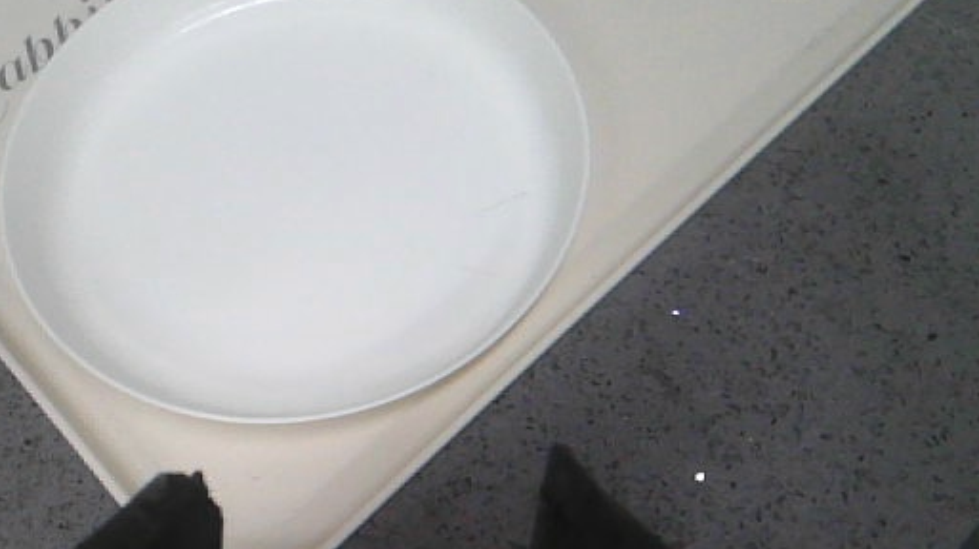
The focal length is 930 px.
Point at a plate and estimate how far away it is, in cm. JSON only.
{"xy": [294, 170], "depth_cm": 31.1}
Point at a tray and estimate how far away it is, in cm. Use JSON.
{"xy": [703, 25], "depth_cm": 32.5}
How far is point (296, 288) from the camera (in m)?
0.291
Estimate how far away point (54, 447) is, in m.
0.278
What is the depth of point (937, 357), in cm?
26.7
